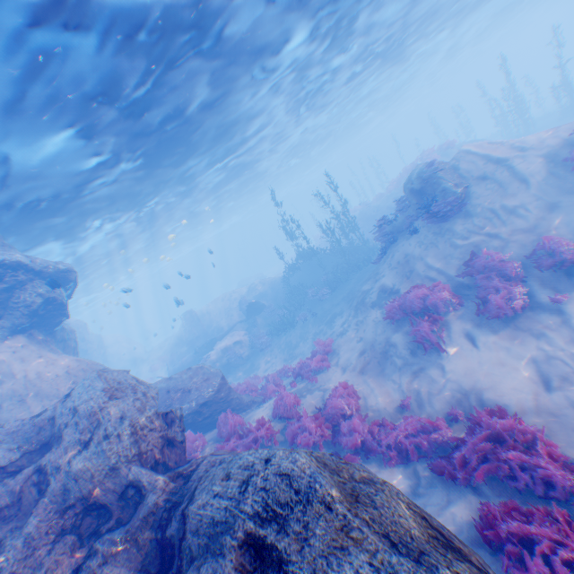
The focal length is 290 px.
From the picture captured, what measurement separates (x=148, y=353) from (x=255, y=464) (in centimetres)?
3553

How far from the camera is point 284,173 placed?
46.6 metres

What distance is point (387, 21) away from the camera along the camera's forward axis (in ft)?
56.7

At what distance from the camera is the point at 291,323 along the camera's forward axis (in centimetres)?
2152

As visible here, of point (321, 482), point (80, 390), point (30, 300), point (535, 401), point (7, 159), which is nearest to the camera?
point (321, 482)

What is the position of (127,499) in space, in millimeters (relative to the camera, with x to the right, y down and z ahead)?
(-3085, 4111, 5562)

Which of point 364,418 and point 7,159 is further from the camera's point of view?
point 7,159

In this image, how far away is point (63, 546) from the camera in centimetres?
492

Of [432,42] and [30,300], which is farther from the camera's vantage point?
[432,42]

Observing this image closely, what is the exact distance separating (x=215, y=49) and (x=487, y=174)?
11.9 metres

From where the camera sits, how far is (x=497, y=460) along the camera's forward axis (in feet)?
17.8

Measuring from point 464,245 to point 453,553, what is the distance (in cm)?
1088

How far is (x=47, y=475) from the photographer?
236 inches

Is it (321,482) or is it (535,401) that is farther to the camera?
(535,401)

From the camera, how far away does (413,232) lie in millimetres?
13422

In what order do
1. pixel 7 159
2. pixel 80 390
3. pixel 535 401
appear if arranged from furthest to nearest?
pixel 7 159 > pixel 80 390 > pixel 535 401

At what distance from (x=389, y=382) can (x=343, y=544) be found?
292 inches

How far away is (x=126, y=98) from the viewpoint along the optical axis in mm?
10320

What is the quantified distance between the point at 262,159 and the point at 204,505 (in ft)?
100

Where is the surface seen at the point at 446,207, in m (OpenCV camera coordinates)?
(6.71, -3.35, 12.10)

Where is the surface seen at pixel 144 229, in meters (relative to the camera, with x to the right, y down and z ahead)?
(-13.78, -5.61, 27.81)

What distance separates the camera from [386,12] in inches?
629

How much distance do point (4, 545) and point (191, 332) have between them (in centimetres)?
2388
